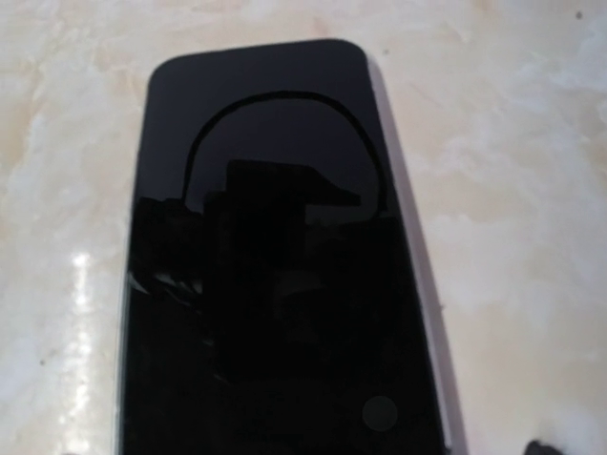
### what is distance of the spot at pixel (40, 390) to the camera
Approx. 0.112 meters.

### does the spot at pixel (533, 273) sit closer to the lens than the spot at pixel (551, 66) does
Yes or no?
Yes.

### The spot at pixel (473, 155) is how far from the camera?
Approx. 0.136 meters.

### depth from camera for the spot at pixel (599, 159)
Approx. 0.133 meters.

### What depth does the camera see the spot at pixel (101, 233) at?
Approx. 0.133 meters.

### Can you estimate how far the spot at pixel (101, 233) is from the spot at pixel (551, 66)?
Approx. 0.155 meters.

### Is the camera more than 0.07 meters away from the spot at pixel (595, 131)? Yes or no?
Yes.

